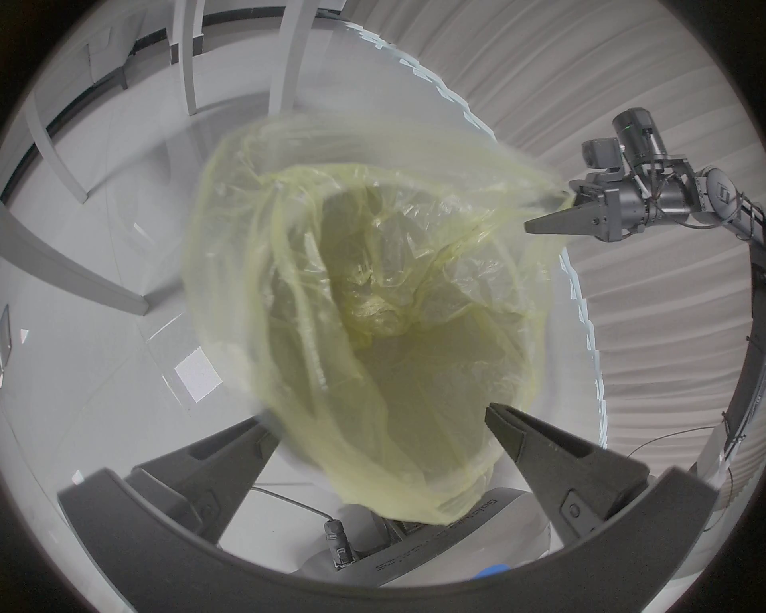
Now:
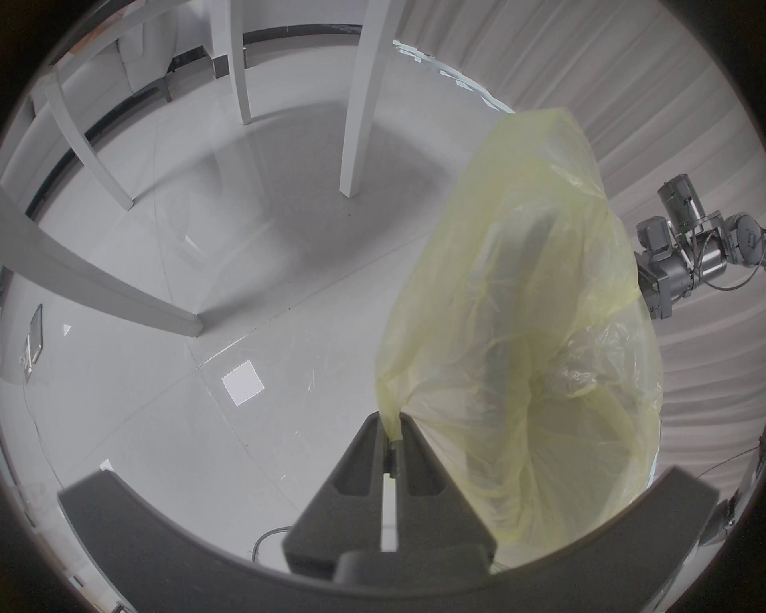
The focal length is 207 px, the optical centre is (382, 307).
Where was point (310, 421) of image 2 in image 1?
[241, 385]
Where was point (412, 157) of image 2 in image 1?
[347, 146]
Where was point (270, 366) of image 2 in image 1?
[205, 338]
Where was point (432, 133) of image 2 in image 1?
[373, 122]
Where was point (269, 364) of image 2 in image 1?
[204, 335]
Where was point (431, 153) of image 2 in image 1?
[367, 141]
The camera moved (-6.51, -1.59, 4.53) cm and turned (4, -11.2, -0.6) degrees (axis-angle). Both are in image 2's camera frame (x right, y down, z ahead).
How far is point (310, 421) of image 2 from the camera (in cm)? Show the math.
Match in image 1: (241, 385)
Lens distortion: too large to triangulate
Estimated depth ≈ 24.5 cm
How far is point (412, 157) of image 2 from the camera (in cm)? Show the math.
Match in image 1: (347, 146)
Lens distortion: too large to triangulate
Estimated depth ≈ 41.5 cm
